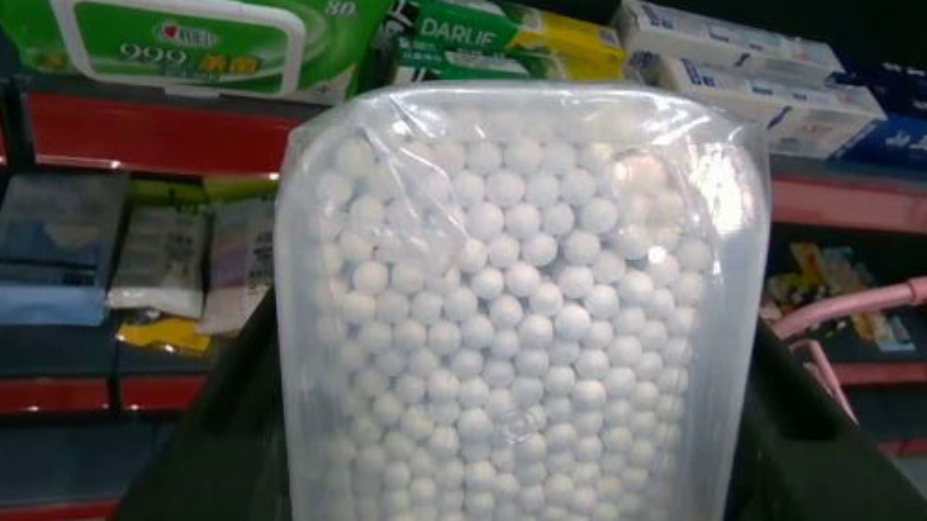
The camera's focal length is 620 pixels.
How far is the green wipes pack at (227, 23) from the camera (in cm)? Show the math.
True size ≈ 18.5 cm
Edges: (0, 23), (379, 23)
Size in pixels = 379 − 0 = 379 px
Distance = focal length × true size ÷ size in pixels = 620 × 18.5 ÷ 379 = 30.3 cm
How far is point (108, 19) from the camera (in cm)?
29.1
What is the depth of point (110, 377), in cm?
66.2
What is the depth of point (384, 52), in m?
0.387
